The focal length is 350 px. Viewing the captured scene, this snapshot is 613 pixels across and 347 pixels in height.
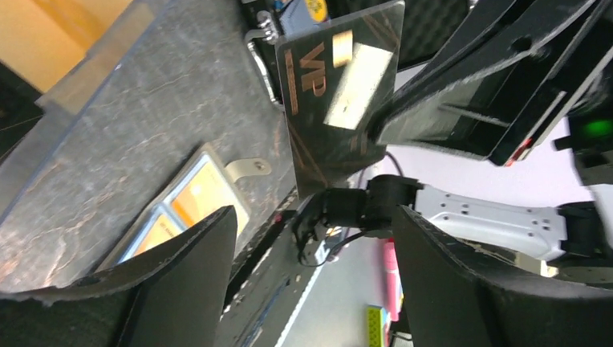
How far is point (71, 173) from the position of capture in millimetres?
232

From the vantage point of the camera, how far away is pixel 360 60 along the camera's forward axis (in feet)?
0.450

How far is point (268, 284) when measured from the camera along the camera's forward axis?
435 mm

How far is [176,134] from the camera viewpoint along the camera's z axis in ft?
1.008

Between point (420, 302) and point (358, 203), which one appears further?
point (358, 203)

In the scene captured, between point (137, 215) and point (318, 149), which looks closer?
point (318, 149)

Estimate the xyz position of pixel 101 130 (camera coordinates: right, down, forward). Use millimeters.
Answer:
(-145, -30, 249)

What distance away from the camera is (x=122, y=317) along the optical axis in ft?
0.206

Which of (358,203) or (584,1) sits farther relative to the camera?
(358,203)

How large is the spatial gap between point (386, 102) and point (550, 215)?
1.374ft

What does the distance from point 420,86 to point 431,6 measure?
0.487m

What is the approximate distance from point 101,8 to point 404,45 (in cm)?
49.5

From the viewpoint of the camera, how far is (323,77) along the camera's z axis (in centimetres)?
13.3

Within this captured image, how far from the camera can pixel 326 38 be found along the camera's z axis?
123mm

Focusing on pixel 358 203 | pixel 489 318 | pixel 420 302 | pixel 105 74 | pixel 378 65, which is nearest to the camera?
pixel 489 318

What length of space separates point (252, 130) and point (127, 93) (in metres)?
0.156

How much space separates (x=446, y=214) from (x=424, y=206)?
0.031 m

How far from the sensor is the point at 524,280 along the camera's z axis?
6.9 centimetres

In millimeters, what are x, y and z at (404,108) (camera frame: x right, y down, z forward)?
(46, -30, 160)

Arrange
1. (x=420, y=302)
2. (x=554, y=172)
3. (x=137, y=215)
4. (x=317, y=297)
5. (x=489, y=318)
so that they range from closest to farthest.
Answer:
(x=489, y=318), (x=420, y=302), (x=137, y=215), (x=317, y=297), (x=554, y=172)

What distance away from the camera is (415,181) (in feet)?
1.633

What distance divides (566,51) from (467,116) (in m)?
0.054

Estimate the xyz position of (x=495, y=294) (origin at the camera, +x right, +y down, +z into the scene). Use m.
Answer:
(0.035, 0.022, 0.062)
